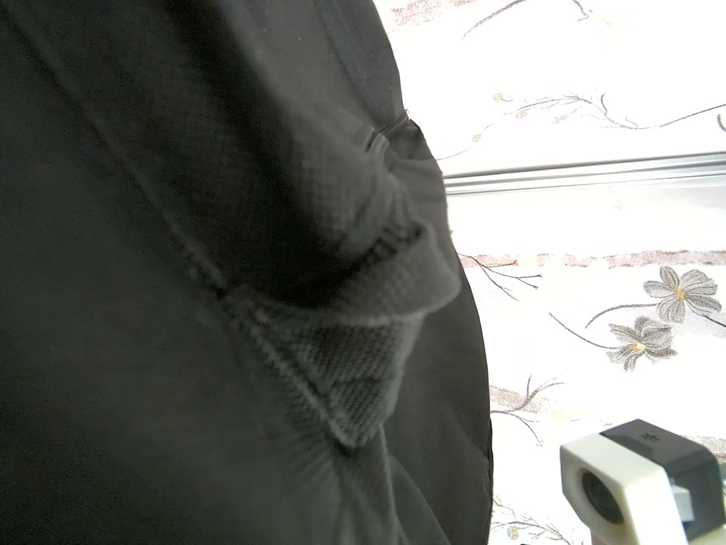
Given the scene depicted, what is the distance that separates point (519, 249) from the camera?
2.163 ft

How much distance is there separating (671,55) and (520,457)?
0.62m

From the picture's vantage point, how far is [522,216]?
2.192 ft

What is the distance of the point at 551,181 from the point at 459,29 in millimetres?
388

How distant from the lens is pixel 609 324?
1.929ft

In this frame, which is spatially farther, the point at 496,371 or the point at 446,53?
the point at 496,371

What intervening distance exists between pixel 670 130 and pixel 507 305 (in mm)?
372

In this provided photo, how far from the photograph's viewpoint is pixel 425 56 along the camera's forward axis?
42.4 cm

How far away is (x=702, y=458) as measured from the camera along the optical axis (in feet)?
0.40

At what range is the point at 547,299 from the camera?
627 millimetres

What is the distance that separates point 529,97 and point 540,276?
32.0 centimetres

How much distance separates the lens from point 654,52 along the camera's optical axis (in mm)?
402

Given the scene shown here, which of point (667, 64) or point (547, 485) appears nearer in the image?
point (667, 64)

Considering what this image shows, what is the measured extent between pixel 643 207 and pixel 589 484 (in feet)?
2.18

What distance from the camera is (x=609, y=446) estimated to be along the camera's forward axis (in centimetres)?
13.7

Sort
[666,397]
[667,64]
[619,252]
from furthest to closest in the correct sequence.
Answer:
[619,252] → [666,397] → [667,64]

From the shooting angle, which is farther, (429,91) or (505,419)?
(505,419)

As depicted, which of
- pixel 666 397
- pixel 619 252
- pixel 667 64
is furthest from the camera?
pixel 619 252

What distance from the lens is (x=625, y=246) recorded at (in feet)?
1.97

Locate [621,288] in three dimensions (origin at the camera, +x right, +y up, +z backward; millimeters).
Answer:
(477, -28, -591)

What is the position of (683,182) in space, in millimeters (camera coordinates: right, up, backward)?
(585, 154, -587)

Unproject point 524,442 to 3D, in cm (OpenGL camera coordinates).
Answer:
(30.5, -30.2, -60.0)

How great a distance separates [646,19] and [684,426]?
572 mm
